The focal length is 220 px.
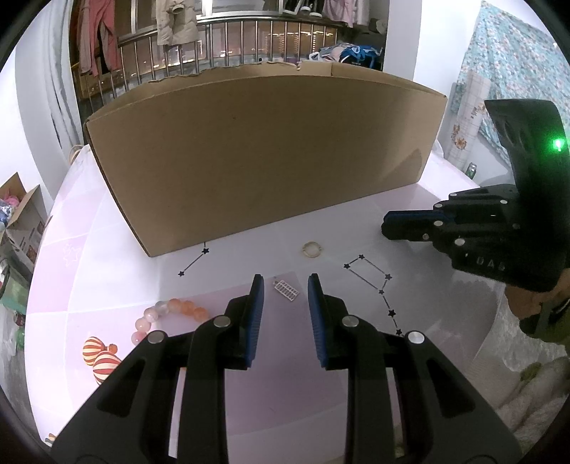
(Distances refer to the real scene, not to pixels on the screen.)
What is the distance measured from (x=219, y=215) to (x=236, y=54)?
2.244 m

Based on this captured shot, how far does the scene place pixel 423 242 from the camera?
6.51 inches

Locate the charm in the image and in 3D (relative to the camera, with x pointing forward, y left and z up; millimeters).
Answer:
(285,288), at (137, 0, -39)

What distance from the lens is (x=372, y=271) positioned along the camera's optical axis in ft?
0.480

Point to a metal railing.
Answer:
(228, 39)

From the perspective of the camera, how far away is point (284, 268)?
14.7 centimetres

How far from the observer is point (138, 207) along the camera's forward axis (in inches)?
4.29

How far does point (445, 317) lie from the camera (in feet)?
0.385

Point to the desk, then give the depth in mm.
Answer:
[365, 300], 130 mm

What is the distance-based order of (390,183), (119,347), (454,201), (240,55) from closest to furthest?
(119,347) → (454,201) → (390,183) → (240,55)

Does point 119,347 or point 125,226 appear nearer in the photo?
point 119,347

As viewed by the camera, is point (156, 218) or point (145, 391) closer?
point (145, 391)

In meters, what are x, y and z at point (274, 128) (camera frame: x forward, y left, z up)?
(0.113, 0.007, 0.055)

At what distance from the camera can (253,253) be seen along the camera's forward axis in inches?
6.09

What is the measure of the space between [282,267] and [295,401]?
87mm

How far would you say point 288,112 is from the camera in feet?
0.357

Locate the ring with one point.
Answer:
(312, 248)

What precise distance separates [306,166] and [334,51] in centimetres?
177.2

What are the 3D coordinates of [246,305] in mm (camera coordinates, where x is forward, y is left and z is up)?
(89, 17, -33)

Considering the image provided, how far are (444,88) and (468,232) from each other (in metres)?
1.603

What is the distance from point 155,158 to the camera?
0.094 metres
